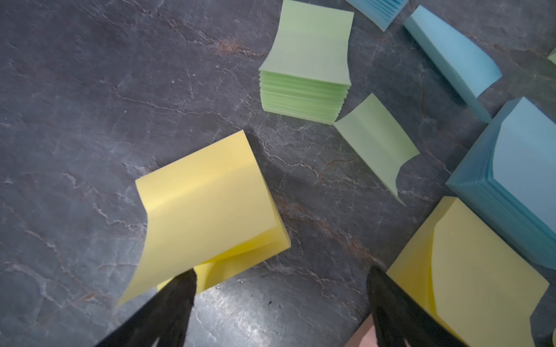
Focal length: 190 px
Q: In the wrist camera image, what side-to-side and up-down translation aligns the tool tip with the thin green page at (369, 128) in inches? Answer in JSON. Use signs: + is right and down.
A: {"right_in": 2.5, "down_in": -1.9}
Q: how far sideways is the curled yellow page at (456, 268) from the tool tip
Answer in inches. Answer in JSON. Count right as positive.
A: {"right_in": 4.1}
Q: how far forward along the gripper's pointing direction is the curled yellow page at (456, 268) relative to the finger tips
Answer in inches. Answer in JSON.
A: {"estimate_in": 0.7}
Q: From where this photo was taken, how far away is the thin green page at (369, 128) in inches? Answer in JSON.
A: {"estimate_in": 5.6}
